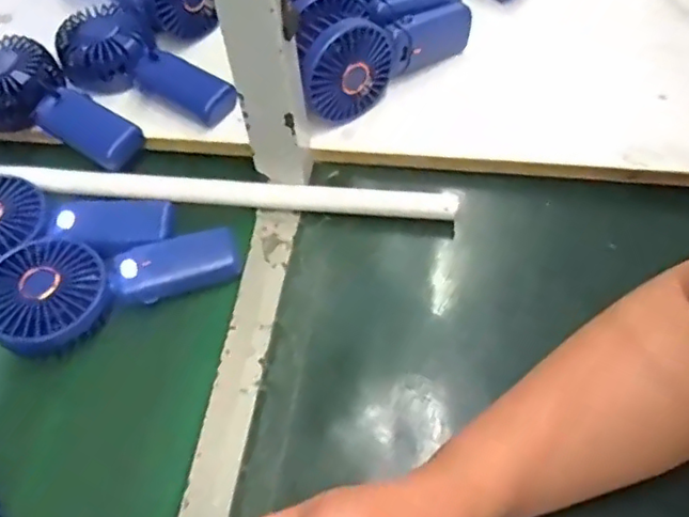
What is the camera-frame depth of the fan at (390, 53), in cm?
57.0
